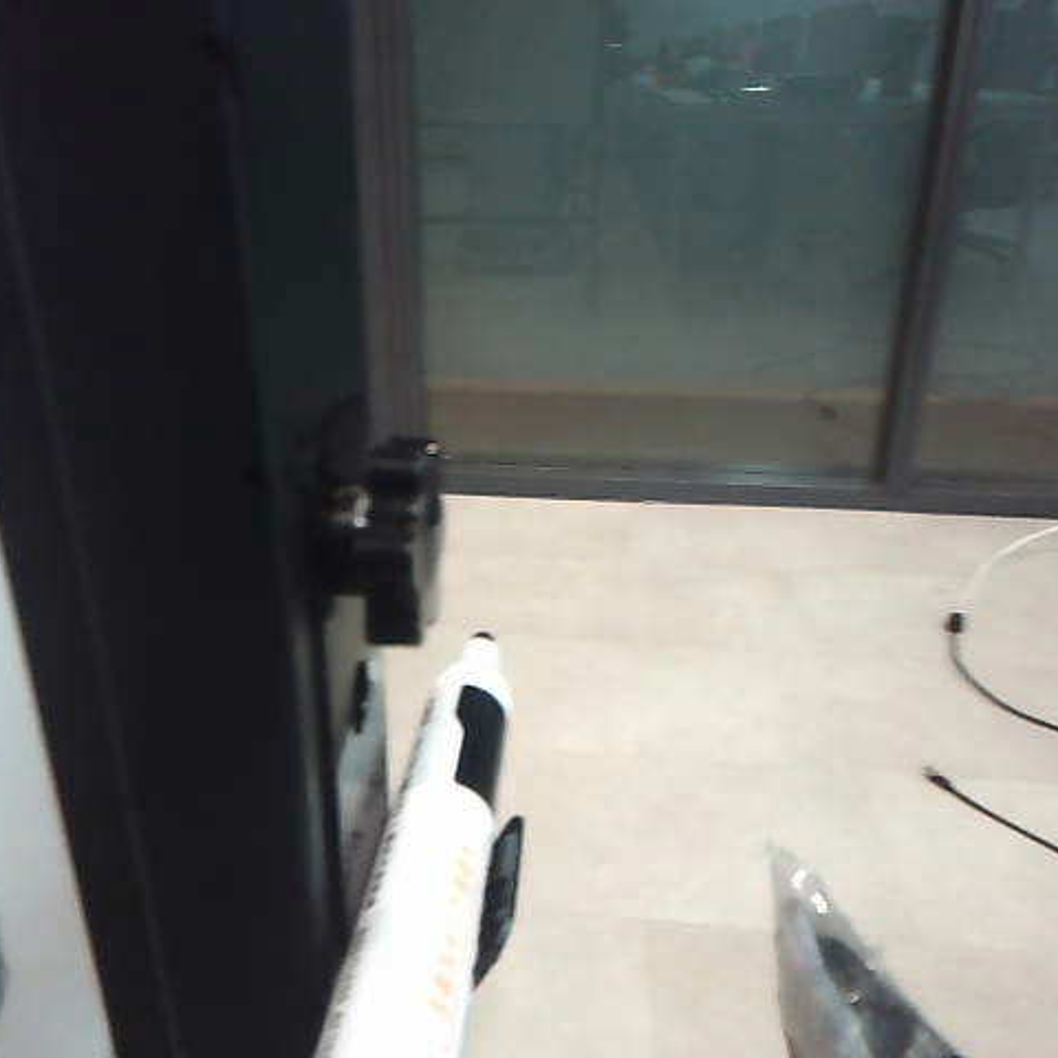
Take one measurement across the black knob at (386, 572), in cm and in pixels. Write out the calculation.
True size ≈ 2.2 cm
Edge pixels: (386, 441), (386, 644)
Size in pixels = 644 - 441 = 203 px
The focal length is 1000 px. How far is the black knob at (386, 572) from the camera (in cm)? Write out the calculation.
Distance = focal length × true size / size in pixels = 1000 × 2.2 / 203 = 10.8 cm
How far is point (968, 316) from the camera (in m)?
1.932
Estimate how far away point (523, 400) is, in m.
2.163
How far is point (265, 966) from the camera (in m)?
0.115
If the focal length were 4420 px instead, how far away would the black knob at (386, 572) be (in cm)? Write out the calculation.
Distance = focal length × true size / size in pixels = 4420 × 2.2 / 203 = 47.9 cm
